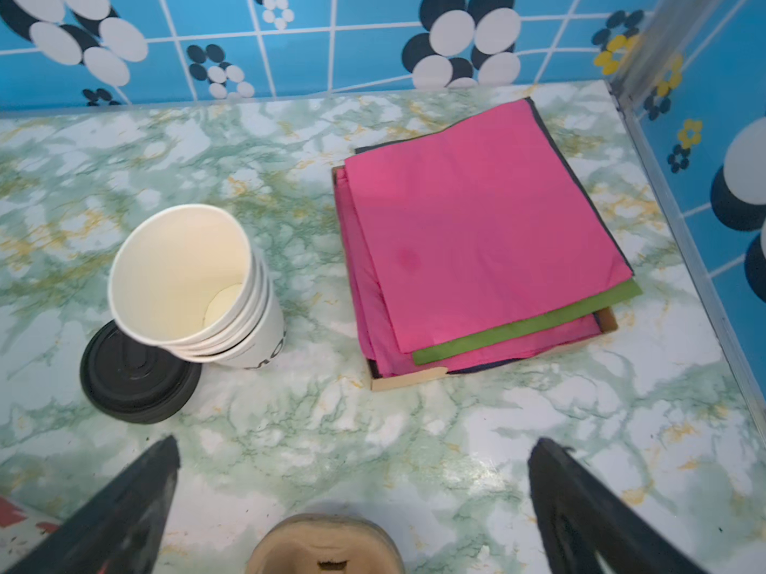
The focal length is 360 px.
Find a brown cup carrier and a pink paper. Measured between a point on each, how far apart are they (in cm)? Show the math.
Brown cup carrier: pixel (317, 550), depth ~ 23.3 cm
Pink paper: pixel (489, 240), depth ~ 34.0 cm
Gap in the image plane ~ 24.4 cm
Depth gap = 34.0 - 23.3 = 10.7 cm
Total distance = sqrt(gap in the image plane**2 + depth gap**2) = sqrt(24.4**2 + 10.7**2) = 26.6 cm
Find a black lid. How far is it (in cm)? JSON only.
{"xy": [136, 381], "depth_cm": 29.9}
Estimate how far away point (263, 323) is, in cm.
25.8
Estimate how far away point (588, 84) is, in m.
0.483
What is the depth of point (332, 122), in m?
0.481
